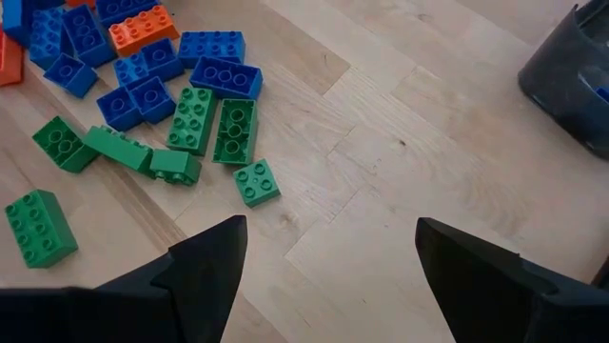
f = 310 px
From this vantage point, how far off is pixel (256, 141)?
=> 30.3 centimetres
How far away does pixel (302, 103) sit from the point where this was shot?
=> 31.3 centimetres
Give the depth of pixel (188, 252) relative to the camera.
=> 7.3 centimetres
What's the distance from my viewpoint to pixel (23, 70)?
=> 34.0 centimetres
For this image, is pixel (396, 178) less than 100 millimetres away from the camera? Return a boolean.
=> false
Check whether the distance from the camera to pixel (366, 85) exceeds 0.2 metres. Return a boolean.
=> true
